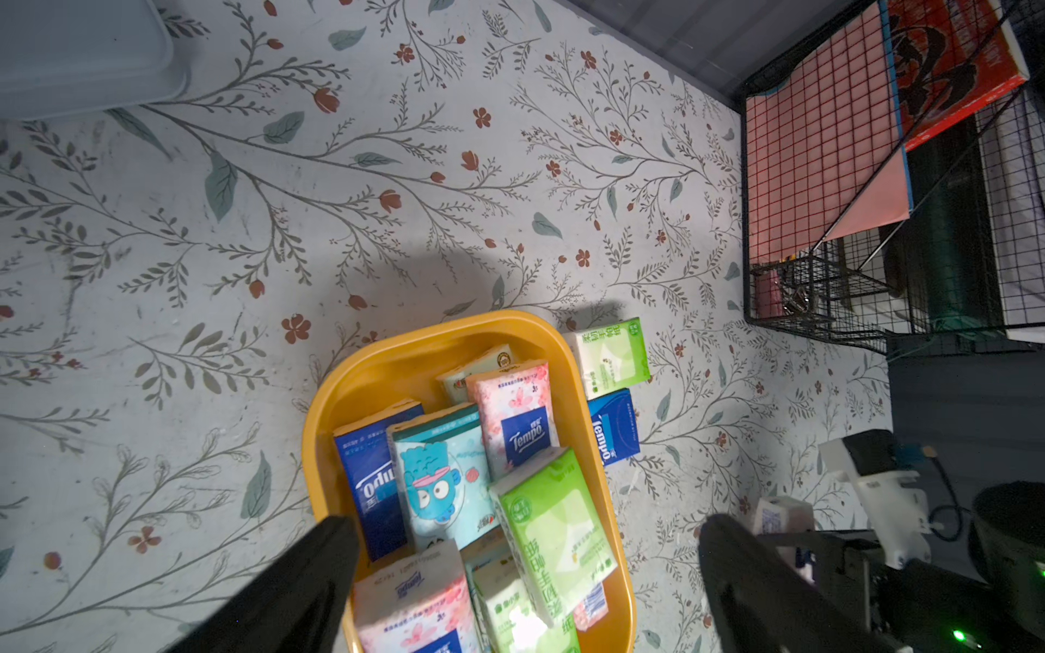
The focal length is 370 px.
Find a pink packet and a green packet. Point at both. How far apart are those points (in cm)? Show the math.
Pink packet: pixel (509, 393), depth: about 22.3 cm
Green packet: pixel (542, 499), depth: about 19.9 cm
Difference across the image: about 5.3 cm
Depth difference = 22.3 - 19.9 = 2.4 cm
Distance = sqrt(difference across the image^2 + depth difference^2) = sqrt(5.3^2 + 2.4^2) = 5.8 cm
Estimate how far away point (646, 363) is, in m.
0.317
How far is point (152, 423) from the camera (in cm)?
19.5
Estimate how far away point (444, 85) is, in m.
0.291
